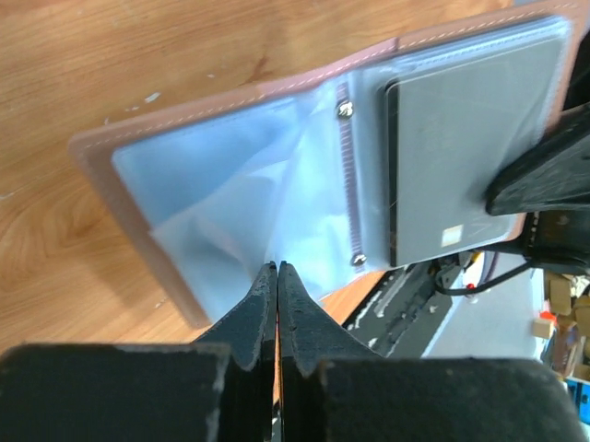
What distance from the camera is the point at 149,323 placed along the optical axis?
0.657ft

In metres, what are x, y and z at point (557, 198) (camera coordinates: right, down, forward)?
(0.101, -0.009, 0.155)

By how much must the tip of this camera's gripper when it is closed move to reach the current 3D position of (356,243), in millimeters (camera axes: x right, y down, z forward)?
(30, -10, 9)

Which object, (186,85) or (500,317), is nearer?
(186,85)

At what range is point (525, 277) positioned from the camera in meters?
0.723

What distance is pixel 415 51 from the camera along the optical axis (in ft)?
0.376

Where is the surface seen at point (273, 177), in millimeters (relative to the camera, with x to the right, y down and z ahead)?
(-7, -14, 129)

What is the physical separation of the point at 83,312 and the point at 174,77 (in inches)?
4.78

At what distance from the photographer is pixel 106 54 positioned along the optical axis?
0.174m

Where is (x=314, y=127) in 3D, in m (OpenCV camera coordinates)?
(0.006, -0.029, 0.122)

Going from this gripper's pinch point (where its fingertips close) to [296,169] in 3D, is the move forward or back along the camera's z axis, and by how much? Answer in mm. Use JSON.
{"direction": "back", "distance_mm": 19}

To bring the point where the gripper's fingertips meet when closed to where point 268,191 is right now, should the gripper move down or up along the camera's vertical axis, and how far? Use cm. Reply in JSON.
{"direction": "up", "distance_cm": 2.9}

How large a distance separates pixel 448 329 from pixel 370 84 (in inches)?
17.13

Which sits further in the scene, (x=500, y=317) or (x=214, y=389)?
(x=500, y=317)

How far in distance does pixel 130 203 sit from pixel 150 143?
21mm

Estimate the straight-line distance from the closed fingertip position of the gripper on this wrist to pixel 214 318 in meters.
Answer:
0.034

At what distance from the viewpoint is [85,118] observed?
6.70 inches

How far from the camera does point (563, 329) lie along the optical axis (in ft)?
11.625

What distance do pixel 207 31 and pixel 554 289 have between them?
4.093 meters

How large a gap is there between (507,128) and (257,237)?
0.304 feet

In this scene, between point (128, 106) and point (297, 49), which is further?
point (297, 49)

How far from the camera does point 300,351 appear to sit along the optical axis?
73 mm

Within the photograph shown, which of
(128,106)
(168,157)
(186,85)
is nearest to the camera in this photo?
(168,157)

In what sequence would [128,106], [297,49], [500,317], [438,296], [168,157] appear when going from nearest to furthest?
[168,157] → [128,106] → [297,49] → [438,296] → [500,317]

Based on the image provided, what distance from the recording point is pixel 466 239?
0.168m

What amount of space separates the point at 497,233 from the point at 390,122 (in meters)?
0.081

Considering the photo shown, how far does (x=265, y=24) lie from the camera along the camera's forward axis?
24.0 centimetres
